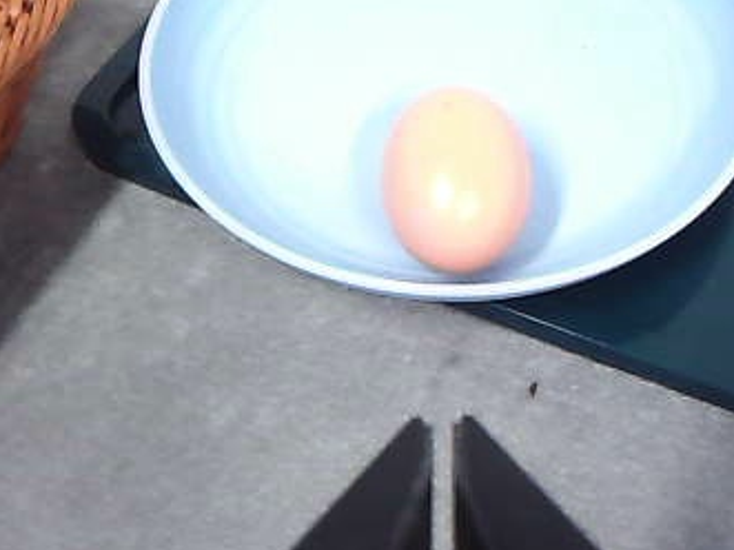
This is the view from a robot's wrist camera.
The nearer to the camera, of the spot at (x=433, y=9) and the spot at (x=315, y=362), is the spot at (x=315, y=362).
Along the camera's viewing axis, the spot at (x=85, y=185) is 33.6 cm out.
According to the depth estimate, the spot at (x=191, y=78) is 33.1 cm from the camera.
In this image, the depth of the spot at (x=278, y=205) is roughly 31.0 cm.
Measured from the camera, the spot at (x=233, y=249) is 31.7 cm away.
